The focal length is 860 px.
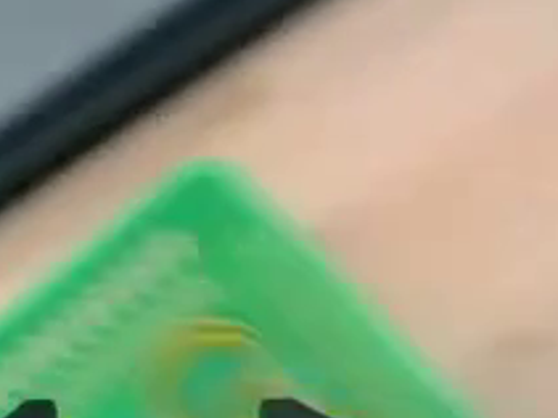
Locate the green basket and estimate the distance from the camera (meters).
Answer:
(310,334), 0.224 meters

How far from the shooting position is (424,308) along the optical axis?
0.809 feet

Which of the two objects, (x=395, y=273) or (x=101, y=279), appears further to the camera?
(x=395, y=273)

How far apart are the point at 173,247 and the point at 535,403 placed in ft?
0.328

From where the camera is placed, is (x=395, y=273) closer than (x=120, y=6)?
Yes

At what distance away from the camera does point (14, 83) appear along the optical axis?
135.5 centimetres

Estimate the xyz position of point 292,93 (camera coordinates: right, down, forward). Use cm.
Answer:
(0.2, -3.5, 28.0)

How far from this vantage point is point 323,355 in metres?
0.227

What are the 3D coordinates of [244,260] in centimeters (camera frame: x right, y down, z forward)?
(-1.0, 1.4, 22.7)

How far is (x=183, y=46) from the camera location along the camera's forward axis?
0.282 metres

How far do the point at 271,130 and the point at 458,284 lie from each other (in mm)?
73

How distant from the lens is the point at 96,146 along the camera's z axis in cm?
28.2

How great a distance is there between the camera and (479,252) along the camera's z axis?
252mm

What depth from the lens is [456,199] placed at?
259mm

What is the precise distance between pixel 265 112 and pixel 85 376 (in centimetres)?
10.1

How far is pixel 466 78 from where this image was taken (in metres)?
0.275

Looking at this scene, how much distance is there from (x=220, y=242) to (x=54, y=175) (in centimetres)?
8.3

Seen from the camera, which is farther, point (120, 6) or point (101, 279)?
point (120, 6)
